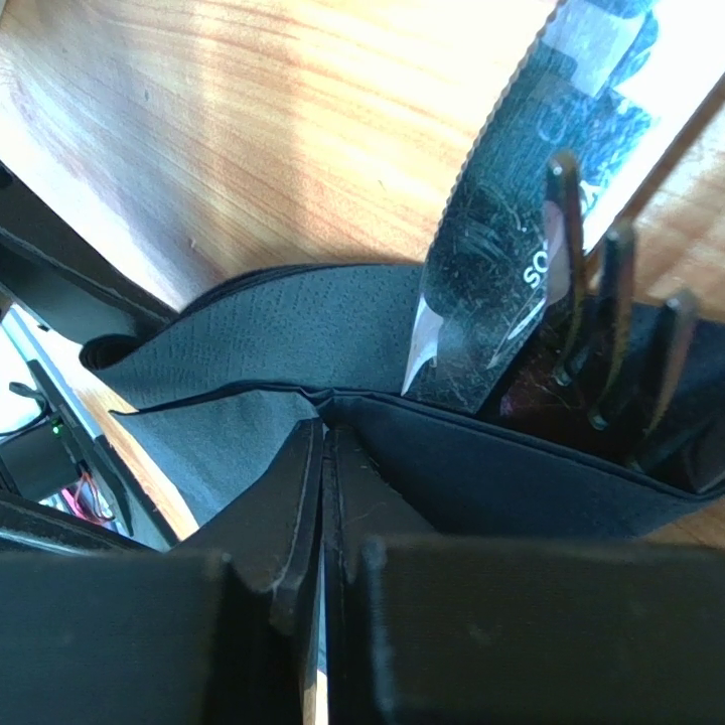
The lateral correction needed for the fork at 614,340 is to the right.
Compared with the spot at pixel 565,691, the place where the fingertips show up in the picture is higher.
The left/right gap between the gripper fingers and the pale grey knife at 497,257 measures 2.4 cm right.
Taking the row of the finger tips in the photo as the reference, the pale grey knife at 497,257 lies above it.
